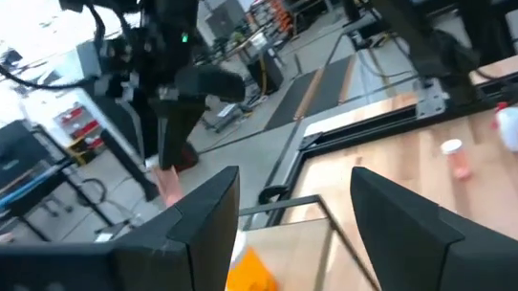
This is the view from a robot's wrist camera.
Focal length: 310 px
If pixel rows were numbered from the bottom of the photo upward, which of the small pink medicine bottle near (451, 146) or the orange bottle near (251, 280) would sit on a lower-numbered row?
Answer:
The orange bottle.
If this scene were split into depth-ordered layers for compositing, would the layer for the small pink medicine bottle near (451, 146) sit above the layer for the orange bottle near (251, 280)?
Answer:
No.
If the image were flipped left-to-right, on which side of the small pink medicine bottle near (451, 146) would the orange bottle near (251, 280) be, right or left?
Answer:
Right.
Pulling the small pink medicine bottle near (451, 146) toward the side edge of the photo it's farthest from: left or right?
Answer:
Left.
